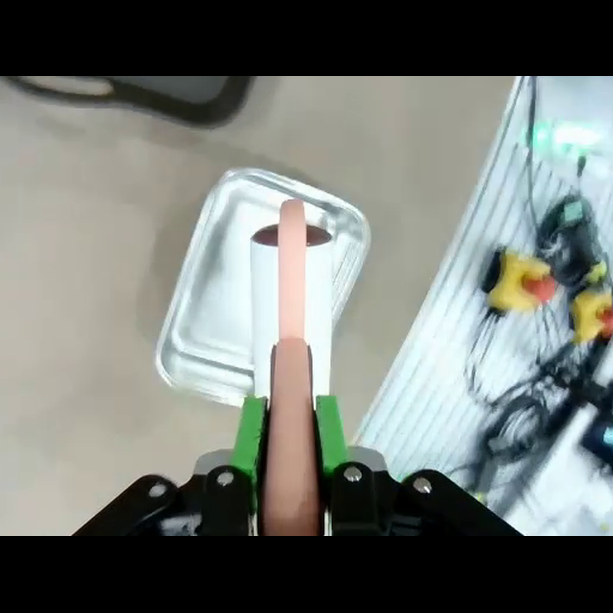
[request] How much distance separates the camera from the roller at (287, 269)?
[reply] approximately 17.8 cm
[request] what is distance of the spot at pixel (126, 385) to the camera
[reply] approximately 38.9 cm
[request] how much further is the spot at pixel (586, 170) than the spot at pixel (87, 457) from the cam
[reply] approximately 19.0 cm
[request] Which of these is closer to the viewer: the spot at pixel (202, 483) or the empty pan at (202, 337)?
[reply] the spot at pixel (202, 483)
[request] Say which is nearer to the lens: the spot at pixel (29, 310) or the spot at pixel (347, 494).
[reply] the spot at pixel (347, 494)
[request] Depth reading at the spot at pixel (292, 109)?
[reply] approximately 34.1 cm
